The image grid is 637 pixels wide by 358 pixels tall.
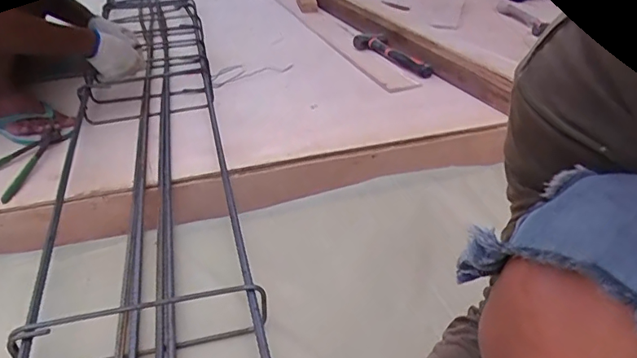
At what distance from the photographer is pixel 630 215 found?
0.201 m

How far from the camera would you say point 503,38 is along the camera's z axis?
1679mm

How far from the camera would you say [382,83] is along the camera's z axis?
1.344 meters

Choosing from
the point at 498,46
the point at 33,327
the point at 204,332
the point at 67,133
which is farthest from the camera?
the point at 498,46

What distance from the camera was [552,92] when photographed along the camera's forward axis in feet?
0.925

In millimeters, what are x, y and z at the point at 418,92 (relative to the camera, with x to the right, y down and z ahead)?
(267, -232, 1305)

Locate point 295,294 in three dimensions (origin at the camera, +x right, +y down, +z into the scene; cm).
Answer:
(-3.4, 16.8, 70.9)

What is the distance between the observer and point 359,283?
73.7cm

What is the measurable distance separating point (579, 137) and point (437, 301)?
18.36 inches

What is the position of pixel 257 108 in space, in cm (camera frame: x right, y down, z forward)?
(-15.9, -18.4, 127.6)

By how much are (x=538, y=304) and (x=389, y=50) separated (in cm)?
138.7

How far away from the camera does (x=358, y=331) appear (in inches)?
26.28

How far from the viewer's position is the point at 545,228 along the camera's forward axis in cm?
22.8

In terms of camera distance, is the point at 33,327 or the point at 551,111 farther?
the point at 33,327

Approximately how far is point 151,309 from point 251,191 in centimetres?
40.9

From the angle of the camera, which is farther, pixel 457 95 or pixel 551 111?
pixel 457 95

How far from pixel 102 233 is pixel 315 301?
0.511m

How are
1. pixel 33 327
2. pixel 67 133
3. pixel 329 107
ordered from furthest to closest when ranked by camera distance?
pixel 329 107 > pixel 67 133 > pixel 33 327

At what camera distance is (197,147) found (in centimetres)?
110.2

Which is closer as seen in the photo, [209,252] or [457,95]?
[209,252]

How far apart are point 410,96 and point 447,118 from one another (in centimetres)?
14.3

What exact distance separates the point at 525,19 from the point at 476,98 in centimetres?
75.6

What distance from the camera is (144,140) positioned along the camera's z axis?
1147mm
